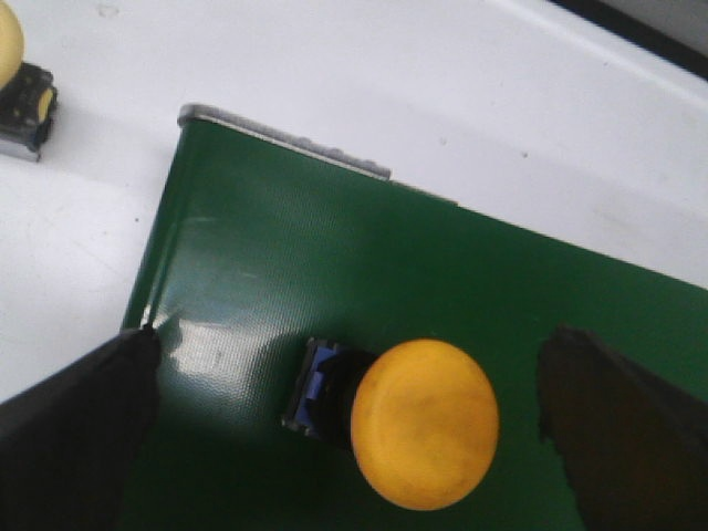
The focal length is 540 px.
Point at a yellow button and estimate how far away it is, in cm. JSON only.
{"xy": [424, 412], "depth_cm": 13.0}
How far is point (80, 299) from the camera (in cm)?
23.4
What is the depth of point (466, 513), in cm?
20.5
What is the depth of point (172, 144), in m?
0.258
